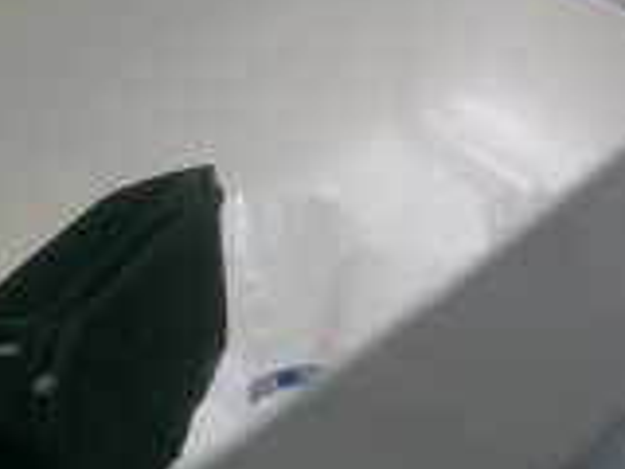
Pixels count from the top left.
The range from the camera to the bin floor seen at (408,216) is 13.7 in.
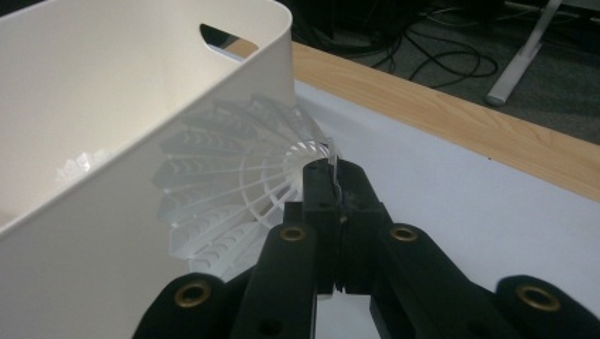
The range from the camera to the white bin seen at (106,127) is 11.6 in.
